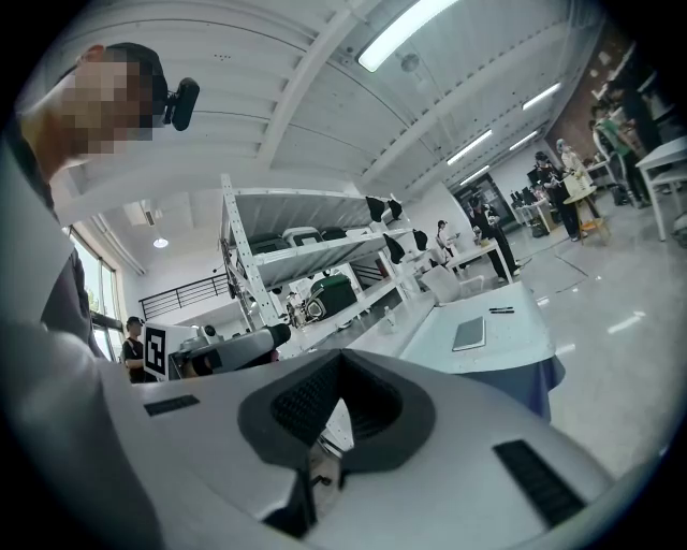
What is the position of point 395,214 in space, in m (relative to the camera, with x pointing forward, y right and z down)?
(1.759, 0.582, -0.646)

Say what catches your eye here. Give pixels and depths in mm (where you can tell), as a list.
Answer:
- notebook (469, 335): 637 mm
- pens (502, 310)

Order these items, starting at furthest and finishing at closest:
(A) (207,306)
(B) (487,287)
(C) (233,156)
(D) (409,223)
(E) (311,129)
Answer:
(A) (207,306), (B) (487,287), (D) (409,223), (E) (311,129), (C) (233,156)

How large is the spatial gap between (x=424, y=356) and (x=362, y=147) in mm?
2770

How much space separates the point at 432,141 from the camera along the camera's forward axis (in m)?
2.505

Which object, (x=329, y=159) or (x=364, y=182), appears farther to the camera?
(x=364, y=182)

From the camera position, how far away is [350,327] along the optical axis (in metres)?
3.930

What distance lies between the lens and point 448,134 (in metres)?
2.271

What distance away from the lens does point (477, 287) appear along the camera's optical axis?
151.9 cm

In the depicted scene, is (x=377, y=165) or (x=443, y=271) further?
(x=377, y=165)

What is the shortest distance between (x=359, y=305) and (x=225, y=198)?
93.7cm

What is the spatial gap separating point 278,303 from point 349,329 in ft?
10.317

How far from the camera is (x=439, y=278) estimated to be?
1674 millimetres

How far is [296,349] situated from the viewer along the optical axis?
0.631 metres

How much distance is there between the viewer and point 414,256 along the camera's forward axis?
5474mm

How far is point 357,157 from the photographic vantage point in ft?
7.714

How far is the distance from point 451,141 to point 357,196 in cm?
320.6

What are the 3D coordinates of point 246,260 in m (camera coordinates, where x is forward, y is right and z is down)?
(0.648, -0.431, -0.045)
